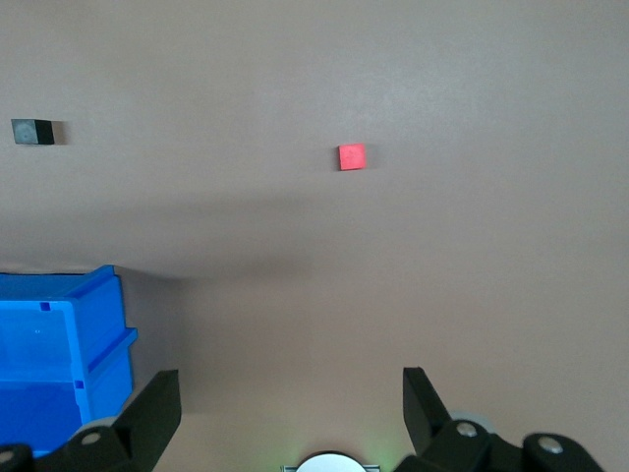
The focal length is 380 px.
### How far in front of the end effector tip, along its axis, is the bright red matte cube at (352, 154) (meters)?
approximately 0.408 m

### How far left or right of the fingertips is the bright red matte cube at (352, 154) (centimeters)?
6.6 cm right

